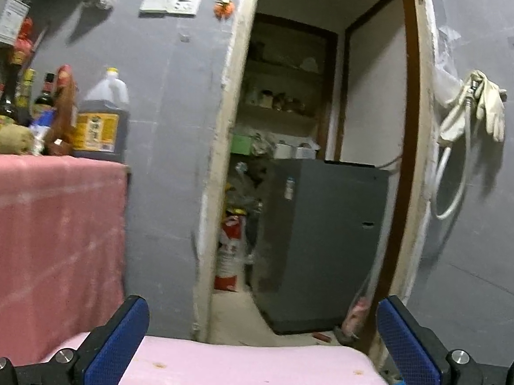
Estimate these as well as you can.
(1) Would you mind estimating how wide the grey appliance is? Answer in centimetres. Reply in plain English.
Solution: That'd be about 64.9 centimeters.
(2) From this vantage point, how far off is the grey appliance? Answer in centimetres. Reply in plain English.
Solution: I'd say 117.4 centimeters.
